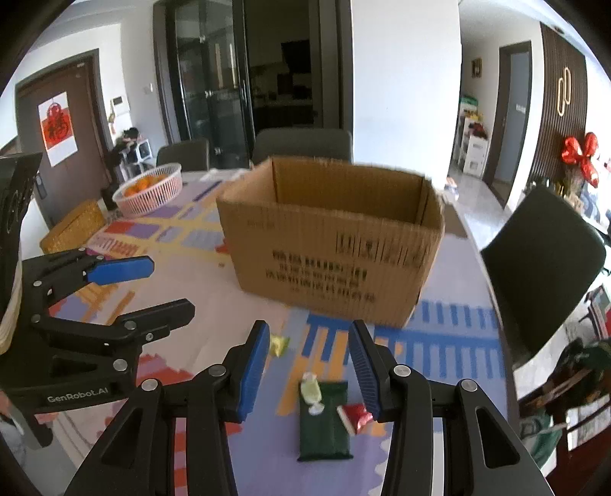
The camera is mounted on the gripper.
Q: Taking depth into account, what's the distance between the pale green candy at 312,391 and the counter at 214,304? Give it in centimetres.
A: 18.9 centimeters.
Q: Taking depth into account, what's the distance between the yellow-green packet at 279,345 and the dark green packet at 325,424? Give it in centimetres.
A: 10.5 centimeters.
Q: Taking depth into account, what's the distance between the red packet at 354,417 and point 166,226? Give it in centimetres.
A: 55.0 centimeters.
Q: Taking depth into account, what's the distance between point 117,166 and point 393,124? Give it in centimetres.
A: 234.6 centimeters.
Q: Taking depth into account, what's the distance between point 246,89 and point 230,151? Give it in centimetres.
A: 55.2 centimeters.
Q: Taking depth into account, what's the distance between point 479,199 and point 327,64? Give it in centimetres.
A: 216.7 centimeters.
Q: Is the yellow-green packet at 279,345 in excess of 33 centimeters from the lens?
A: No.
